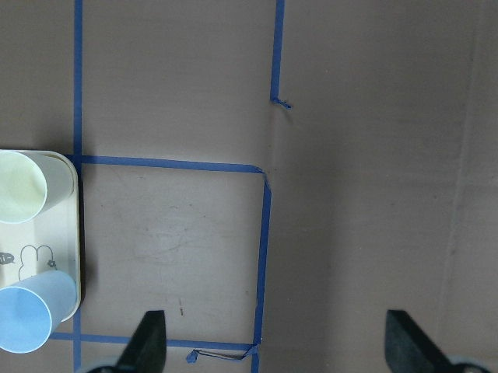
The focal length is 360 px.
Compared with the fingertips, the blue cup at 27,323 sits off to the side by 281 millimeters to the left.
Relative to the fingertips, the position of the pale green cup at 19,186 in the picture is higher.
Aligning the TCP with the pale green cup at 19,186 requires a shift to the left.
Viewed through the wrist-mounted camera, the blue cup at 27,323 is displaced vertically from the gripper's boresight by 134 millimeters down.
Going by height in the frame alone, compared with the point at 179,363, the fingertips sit higher.
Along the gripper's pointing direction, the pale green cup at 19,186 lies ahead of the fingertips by 298 millimeters.
